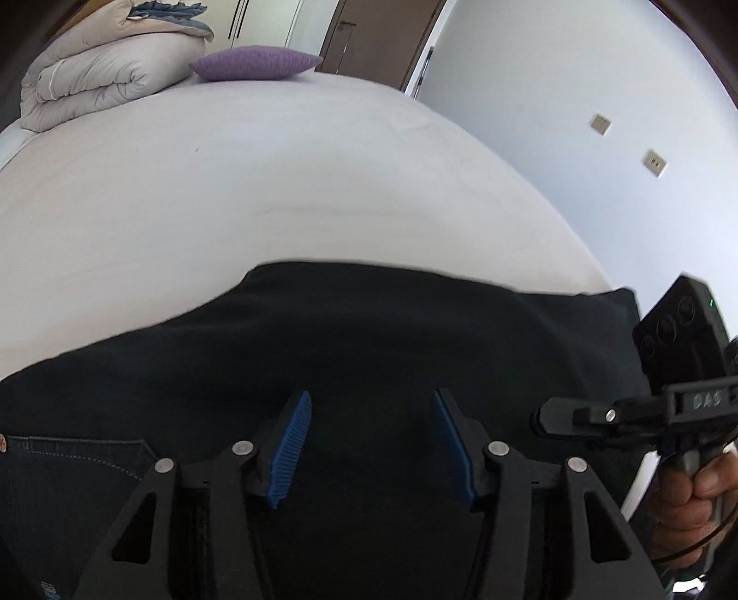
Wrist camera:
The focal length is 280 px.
line length the pants located at (351, 351) to the spot at pixel (364, 94) ... 92 cm
pixel of the bed ... (277, 185)
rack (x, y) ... No rack visible
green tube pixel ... No green tube in view
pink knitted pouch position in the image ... Can't see any pink knitted pouch
the spot at pixel (313, 353) observed depth ... 14 cm
